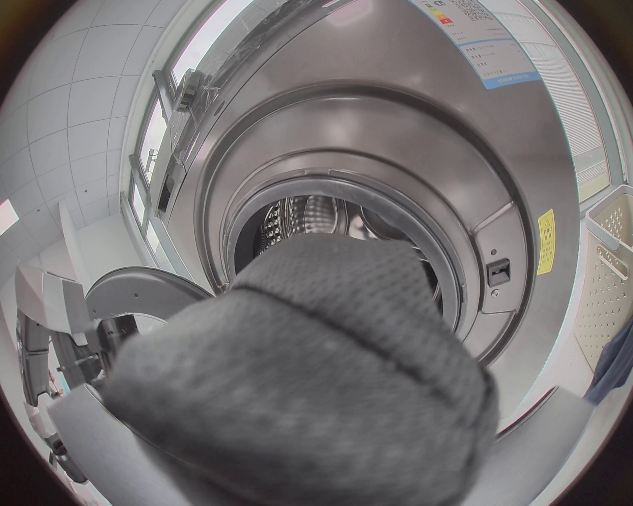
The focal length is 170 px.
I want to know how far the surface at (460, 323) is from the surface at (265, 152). 0.252 m
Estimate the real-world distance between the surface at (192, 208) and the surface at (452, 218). 0.315 m
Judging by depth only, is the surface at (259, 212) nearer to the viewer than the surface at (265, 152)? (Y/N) N
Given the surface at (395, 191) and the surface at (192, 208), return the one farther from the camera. The surface at (192, 208)
